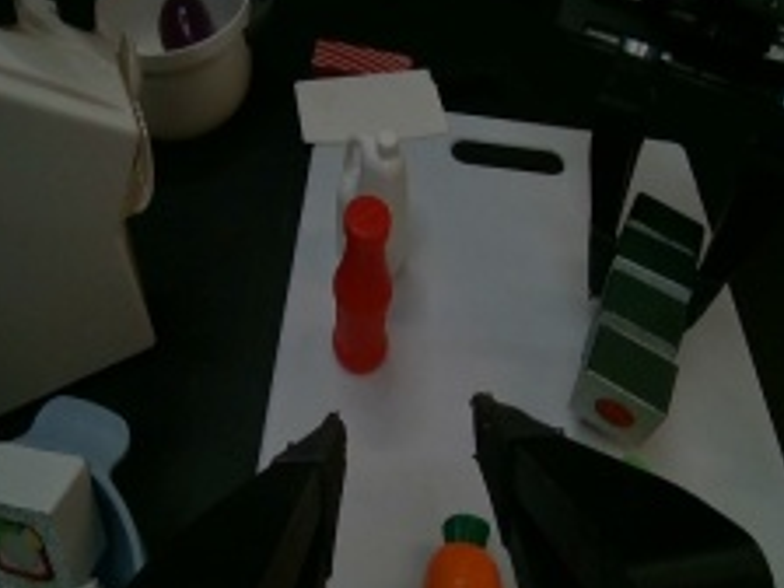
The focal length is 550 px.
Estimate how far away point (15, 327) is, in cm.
26.2
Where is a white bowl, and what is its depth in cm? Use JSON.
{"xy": [187, 92], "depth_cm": 36.9}
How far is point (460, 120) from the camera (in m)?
0.43
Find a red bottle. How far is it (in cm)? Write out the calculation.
Location: (362, 288)
Opposite edges: (334, 285), (390, 285)
Apparent size = 390 - 334 = 56 px
Physical size ≈ 2.9 cm
Depth = focal length * physical size / apparent size = 550 * 2.9 / 56 = 28.5 cm
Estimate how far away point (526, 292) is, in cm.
35.3
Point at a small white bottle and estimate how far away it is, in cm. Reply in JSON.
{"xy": [372, 162], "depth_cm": 29.8}
